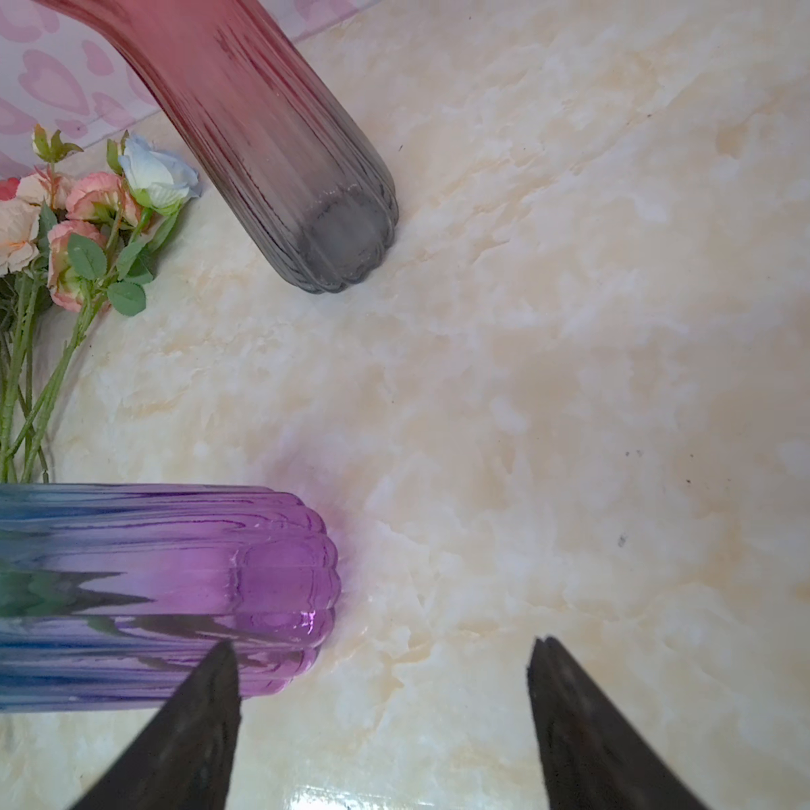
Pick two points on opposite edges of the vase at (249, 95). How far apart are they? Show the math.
Physical span ≈ 7.3 cm
Edges: (190, 148), (298, 52)
Span in the image = sqrt((298 - 190)^2 + (148 - 52)^2) = 144 px
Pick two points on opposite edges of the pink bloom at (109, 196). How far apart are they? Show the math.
Physical span ≈ 6.3 cm
Edges: (68, 195), (132, 198)
Span in the image = sqrt((132 - 68)^2 + (198 - 195)^2) = 64 px
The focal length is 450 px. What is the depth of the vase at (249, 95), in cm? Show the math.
Distance from the camera = focal length * physical span / span in the image = 450 * 7.3 / 144 = 22.8 cm
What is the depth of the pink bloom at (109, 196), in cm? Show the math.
Distance from the camera = focal length * physical span / span in the image = 450 * 6.3 / 64 = 44.3 cm
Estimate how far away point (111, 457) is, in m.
0.386
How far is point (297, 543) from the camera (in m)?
0.239
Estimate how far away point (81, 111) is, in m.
0.572
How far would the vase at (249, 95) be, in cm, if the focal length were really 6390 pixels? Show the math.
Distance from the camera = focal length * physical span / span in the image = 6390 * 7.3 / 144 = 323.9 cm
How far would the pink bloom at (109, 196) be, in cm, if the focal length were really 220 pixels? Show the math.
Distance from the camera = focal length * physical span / span in the image = 220 * 6.3 / 64 = 21.7 cm
